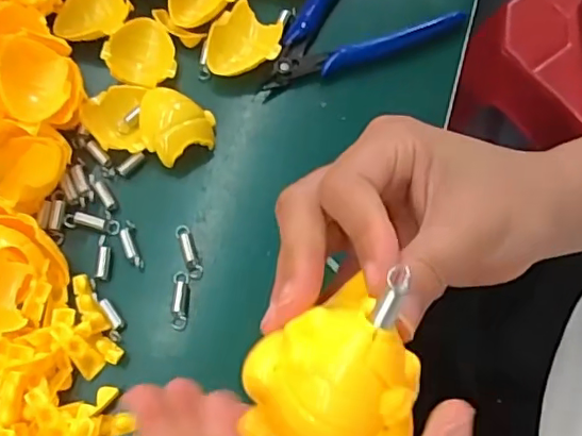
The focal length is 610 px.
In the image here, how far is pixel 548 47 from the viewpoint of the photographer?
0.67 m

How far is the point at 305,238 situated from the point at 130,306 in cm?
13.4

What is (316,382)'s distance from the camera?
0.541 feet

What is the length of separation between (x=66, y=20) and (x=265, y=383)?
26.1 cm

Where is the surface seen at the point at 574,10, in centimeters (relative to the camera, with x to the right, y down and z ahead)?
(30.6, -22.5, 67.3)

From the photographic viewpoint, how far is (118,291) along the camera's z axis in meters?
0.30

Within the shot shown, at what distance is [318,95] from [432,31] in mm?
76

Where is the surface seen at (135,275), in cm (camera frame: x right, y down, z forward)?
(-7.8, 2.9, 30.2)

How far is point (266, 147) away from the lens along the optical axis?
33.2cm

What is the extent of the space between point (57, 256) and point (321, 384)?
6.76 inches

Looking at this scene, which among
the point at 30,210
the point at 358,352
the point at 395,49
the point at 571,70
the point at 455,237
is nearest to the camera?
the point at 358,352

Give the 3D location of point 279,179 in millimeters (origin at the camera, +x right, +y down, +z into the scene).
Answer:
(-6, -21, 327)

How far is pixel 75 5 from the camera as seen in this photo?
344 millimetres

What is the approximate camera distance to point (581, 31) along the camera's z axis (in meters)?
0.66

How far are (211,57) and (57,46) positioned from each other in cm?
8.2

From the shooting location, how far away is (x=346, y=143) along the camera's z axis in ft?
1.11

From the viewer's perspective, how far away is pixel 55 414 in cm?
25.8

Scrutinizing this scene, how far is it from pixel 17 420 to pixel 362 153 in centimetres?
19.0

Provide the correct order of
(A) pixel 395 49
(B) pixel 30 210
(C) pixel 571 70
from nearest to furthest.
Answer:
(B) pixel 30 210 → (A) pixel 395 49 → (C) pixel 571 70

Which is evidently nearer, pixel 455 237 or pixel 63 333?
pixel 455 237

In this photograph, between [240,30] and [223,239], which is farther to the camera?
[240,30]

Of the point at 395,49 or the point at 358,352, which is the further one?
the point at 395,49

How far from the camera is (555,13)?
2.216 ft
